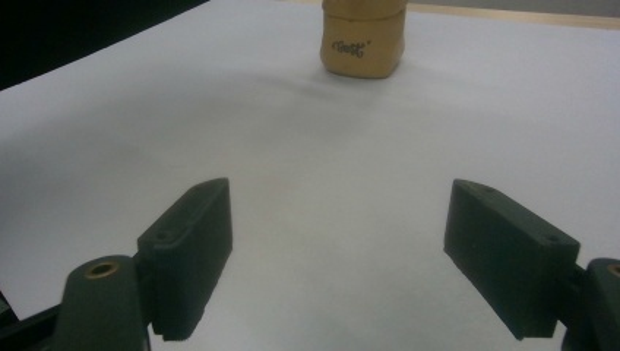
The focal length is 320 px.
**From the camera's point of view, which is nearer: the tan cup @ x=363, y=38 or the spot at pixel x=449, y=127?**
Should be the spot at pixel x=449, y=127.

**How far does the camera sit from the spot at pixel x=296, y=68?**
The depth is 35.4 centimetres.

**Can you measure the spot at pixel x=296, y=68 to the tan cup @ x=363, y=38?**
It comes to 9.4 centimetres.

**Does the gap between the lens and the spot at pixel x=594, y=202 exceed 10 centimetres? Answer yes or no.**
Yes.

